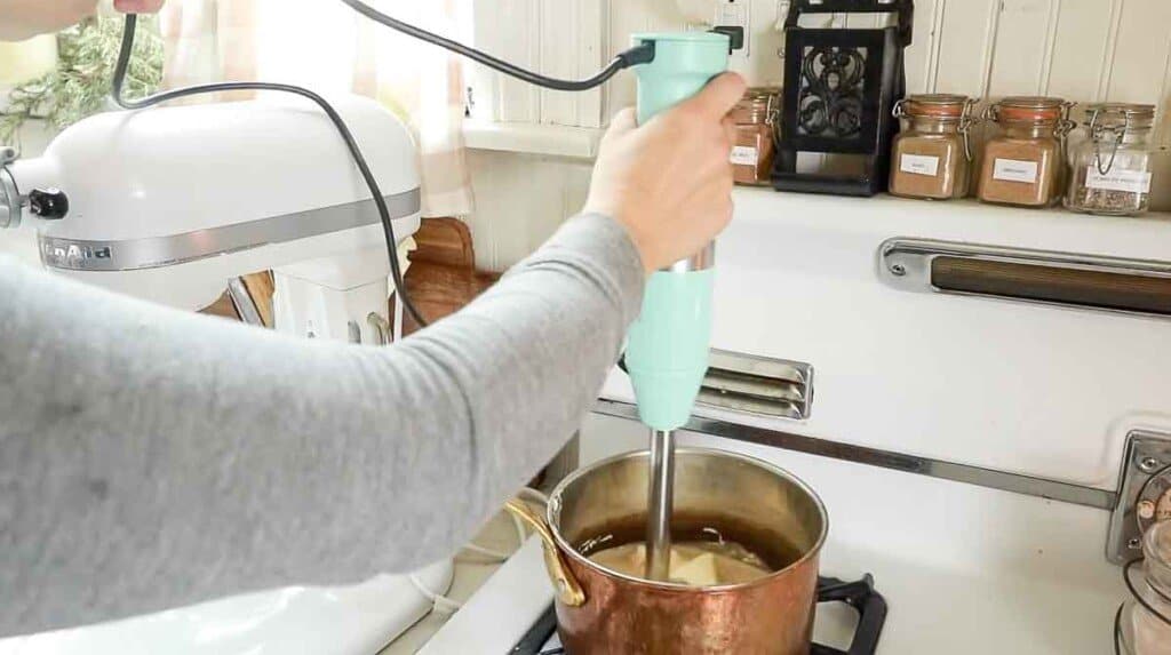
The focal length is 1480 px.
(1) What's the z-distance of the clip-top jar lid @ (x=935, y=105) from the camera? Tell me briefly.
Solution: Close to 107.3 centimetres.
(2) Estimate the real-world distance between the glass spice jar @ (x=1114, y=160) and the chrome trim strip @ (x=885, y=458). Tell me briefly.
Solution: That's roughly 28.8 centimetres.
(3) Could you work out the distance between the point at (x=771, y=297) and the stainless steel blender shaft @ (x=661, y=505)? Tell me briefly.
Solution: Somewhere around 23.4 centimetres.
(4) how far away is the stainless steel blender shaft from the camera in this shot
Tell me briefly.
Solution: Its depth is about 101.9 centimetres.
